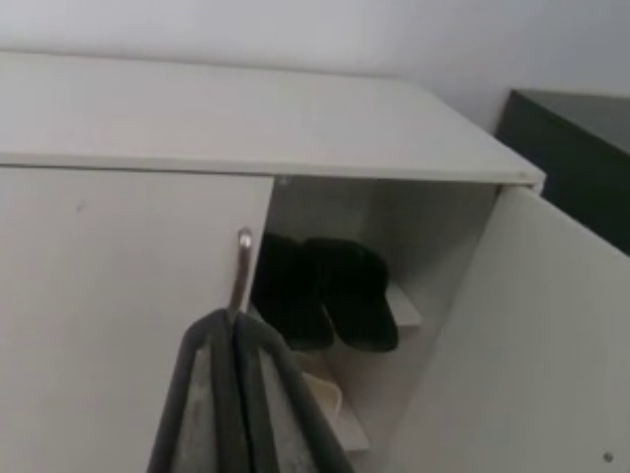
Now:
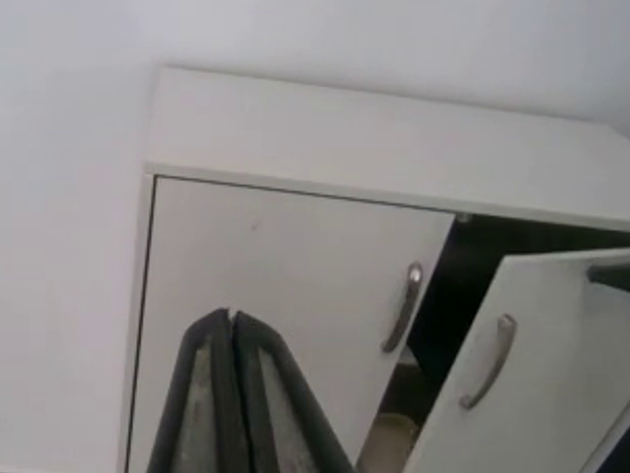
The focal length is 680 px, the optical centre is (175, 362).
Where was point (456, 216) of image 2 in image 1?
[277, 179]
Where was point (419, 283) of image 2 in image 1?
[251, 247]
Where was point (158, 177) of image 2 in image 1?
out of view
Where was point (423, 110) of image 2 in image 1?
[243, 79]
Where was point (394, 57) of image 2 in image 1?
[210, 27]
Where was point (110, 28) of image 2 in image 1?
out of view
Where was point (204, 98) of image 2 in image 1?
[20, 80]
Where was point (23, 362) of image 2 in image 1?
out of view
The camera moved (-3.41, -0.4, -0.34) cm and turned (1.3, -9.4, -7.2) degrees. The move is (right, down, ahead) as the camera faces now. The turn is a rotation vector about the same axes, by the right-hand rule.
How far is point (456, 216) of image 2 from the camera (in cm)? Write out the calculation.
Same point in image 1: (277, 179)
Lens distortion: small
With the camera's turn undone = (277, 179) rotated by (-1.3, 9.4, 7.2) degrees = (416, 210)
Disparity in x = 416 - 456 = -40 px
Pixels from centre = 416 - 175 = 241 px
Depth = (focal length * move right - pixels from centre * move ahead) / disparity = (680 * (-3.41) - 241 * (-0.34)) / (-40) = (-2318.8 - (-81.94)) / (-40) = -2236.86 / (-40) = 55.9 cm
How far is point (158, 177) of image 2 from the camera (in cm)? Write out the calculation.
Same point in image 1: out of view, so can't triangulate
Depth: about 50.9 cm
